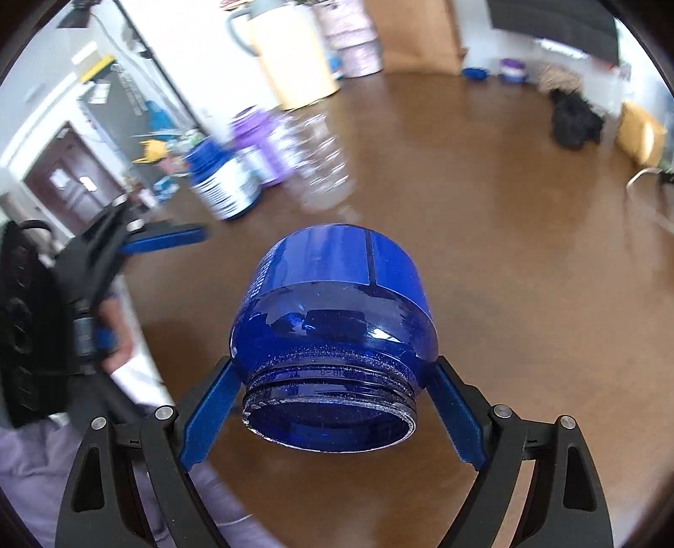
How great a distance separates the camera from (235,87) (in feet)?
3.110

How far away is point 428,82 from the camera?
0.395 metres

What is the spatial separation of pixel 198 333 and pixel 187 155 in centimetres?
18.8

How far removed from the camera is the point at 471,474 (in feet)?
0.309

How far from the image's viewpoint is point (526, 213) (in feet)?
0.562

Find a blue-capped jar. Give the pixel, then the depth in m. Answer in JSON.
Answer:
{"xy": [222, 180], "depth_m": 0.251}

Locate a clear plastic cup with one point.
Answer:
(324, 167)

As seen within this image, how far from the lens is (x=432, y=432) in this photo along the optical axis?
11.7cm

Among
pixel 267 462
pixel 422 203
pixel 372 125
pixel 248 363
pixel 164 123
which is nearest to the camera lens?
pixel 248 363

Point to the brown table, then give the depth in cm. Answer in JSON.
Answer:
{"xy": [507, 252], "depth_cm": 16.0}

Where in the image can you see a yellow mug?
(638,130)

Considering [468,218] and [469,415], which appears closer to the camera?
[469,415]

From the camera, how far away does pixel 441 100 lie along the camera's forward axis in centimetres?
32.7

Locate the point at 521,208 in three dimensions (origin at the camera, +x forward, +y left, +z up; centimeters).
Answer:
(17.5, -15.5, 5.7)

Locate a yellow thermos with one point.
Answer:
[294, 57]

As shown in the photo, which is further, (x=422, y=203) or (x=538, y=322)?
(x=422, y=203)

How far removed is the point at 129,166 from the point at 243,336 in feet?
9.470

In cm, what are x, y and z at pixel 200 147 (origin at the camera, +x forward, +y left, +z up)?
(22.6, 14.4, 13.6)

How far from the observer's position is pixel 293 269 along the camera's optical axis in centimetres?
8.7

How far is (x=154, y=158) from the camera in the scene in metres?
1.704

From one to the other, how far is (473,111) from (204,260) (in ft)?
1.352

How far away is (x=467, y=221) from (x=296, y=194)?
0.179 metres

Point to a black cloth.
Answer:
[575,117]
